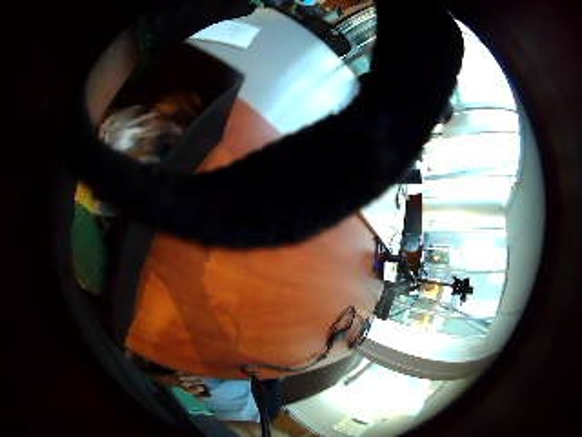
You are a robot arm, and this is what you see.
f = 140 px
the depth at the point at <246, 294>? ~0.224 m
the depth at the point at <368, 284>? ~0.550 m
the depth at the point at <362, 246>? ~0.484 m
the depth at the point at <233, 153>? ~0.217 m
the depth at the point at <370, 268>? ~0.545 m
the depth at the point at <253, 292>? ~0.233 m
